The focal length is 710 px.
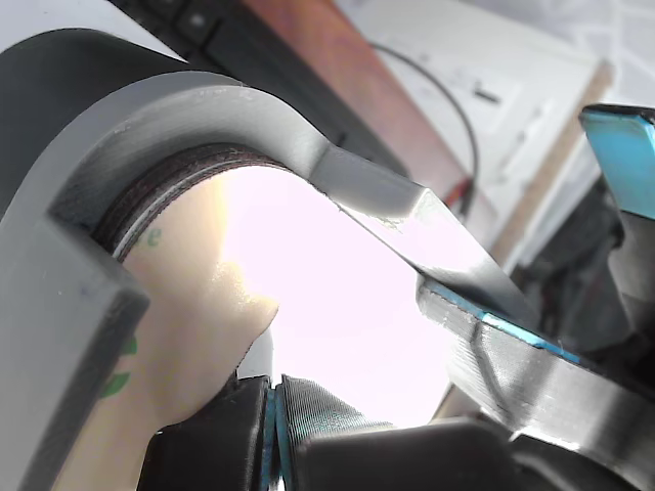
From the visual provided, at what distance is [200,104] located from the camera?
0.10 metres

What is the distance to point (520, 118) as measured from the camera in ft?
5.93

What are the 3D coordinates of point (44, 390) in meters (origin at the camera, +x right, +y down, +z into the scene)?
(-0.035, 0.015, 0.076)

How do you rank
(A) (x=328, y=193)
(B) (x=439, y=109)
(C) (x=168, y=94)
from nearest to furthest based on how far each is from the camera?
(C) (x=168, y=94) → (A) (x=328, y=193) → (B) (x=439, y=109)

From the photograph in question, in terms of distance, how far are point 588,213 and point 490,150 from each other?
684 millimetres

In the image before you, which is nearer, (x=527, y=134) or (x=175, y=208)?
(x=175, y=208)

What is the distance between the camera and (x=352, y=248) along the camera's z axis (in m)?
0.13

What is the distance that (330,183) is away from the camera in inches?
4.82

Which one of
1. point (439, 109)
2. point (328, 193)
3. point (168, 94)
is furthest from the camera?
point (439, 109)

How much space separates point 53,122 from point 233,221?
0.03m

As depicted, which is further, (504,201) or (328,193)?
(504,201)

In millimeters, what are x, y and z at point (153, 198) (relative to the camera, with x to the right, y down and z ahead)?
(-26, -9, 95)

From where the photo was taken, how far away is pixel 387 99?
0.73 meters

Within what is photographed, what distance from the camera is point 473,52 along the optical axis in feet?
6.04

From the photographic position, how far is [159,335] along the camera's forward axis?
0.10m

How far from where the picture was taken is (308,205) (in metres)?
0.12

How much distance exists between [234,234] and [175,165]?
1.5 cm

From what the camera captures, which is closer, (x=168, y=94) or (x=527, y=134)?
(x=168, y=94)

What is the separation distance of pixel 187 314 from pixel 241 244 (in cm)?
1.4

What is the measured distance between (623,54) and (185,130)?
2.24 meters

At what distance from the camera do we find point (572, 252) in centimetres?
225.2

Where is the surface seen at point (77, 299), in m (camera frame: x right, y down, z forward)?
(-0.030, 0.004, 0.077)
